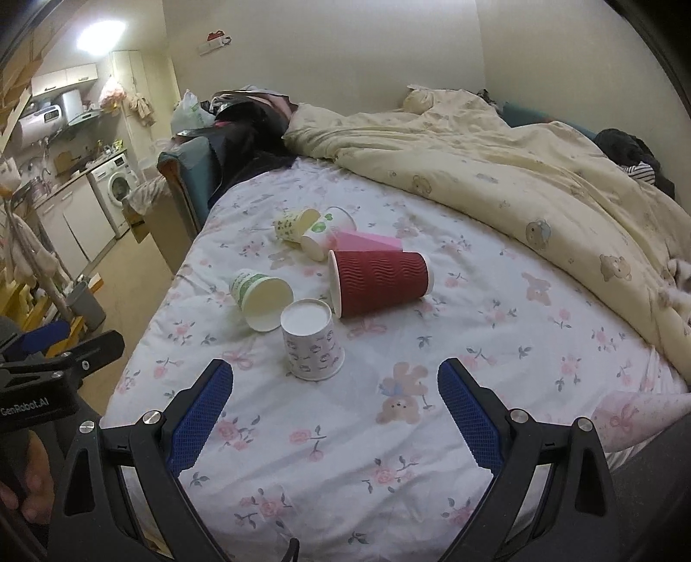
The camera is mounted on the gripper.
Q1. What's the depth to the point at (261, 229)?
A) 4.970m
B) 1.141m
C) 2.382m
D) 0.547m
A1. D

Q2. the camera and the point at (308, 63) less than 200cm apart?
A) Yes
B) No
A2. A

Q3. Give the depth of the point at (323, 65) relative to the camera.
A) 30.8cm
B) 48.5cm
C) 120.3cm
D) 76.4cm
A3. C

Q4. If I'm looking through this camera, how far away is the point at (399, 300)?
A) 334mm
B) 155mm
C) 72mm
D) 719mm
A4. A

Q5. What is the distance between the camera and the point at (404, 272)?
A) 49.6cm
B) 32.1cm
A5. B

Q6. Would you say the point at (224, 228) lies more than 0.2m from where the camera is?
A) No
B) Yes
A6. B

